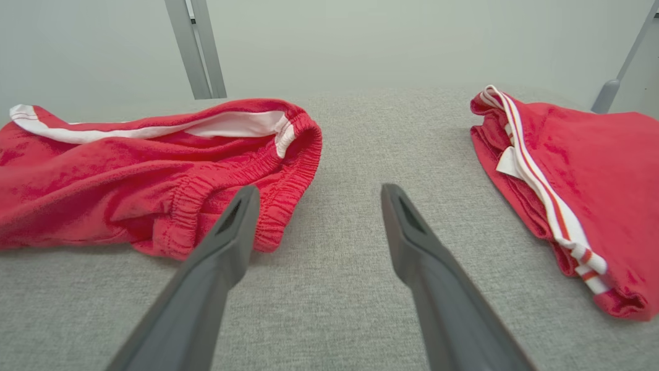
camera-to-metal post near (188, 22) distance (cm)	58.1
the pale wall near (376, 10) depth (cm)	60.9
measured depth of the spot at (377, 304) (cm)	16.9
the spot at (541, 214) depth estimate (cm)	20.4
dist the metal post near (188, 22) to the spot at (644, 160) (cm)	70.3
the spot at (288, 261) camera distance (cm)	18.6
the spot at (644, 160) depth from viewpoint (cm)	23.3
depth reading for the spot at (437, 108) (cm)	35.2
